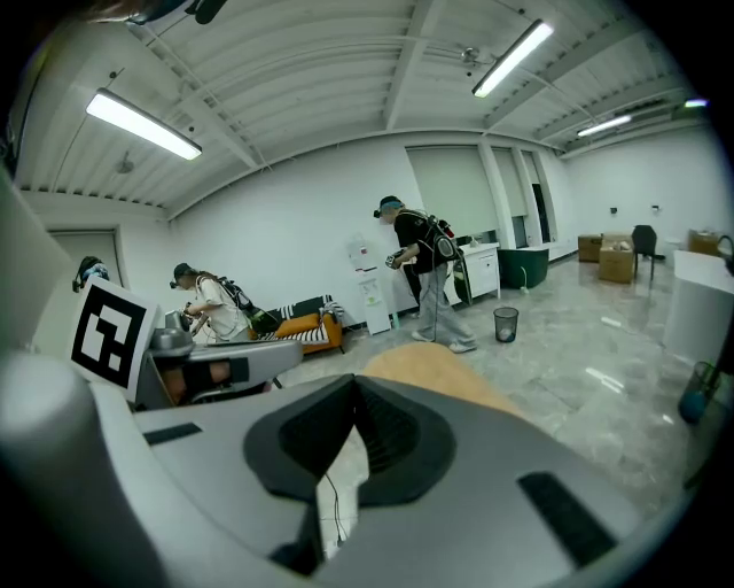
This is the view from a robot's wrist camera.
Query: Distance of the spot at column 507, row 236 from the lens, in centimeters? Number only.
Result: 233.1
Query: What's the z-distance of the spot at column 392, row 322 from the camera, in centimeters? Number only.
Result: 227.6
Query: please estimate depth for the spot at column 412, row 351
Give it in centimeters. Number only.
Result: 93.5
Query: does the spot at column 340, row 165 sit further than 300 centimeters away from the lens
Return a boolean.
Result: False
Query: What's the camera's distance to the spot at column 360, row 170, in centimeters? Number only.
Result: 201.3
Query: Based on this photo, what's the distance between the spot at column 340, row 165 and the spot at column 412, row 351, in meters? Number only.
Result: 2.348
